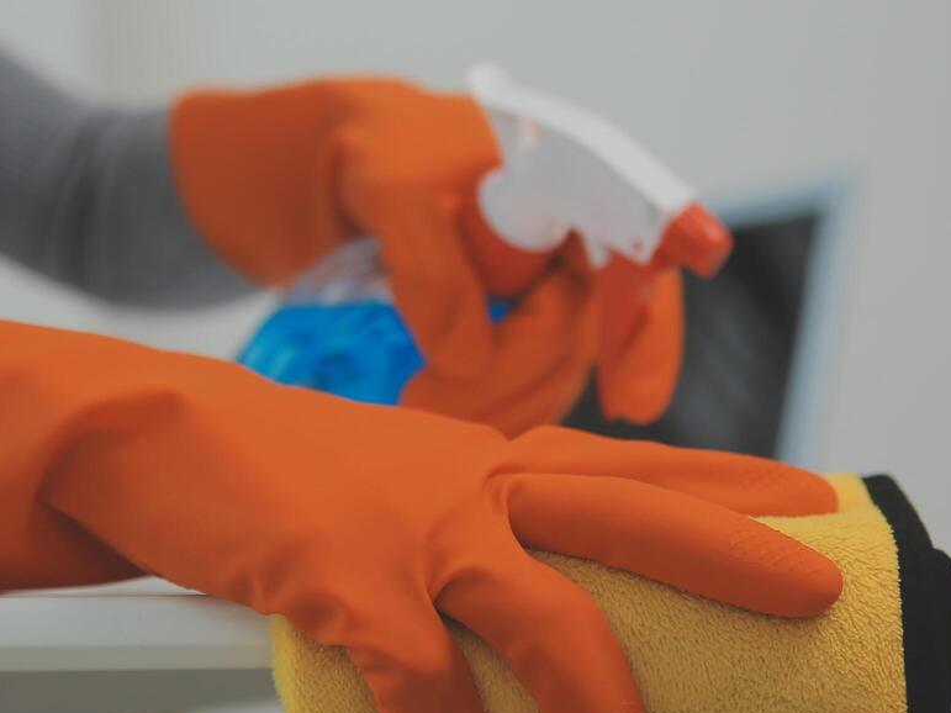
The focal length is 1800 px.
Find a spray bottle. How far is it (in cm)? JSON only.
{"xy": [505, 247], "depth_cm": 63.7}
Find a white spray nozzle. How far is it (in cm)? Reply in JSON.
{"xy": [571, 175], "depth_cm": 60.4}
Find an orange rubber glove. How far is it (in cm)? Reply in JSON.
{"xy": [413, 217], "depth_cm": 63.4}
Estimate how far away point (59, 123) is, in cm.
77.5
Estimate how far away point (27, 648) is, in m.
0.442
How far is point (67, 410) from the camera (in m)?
0.452
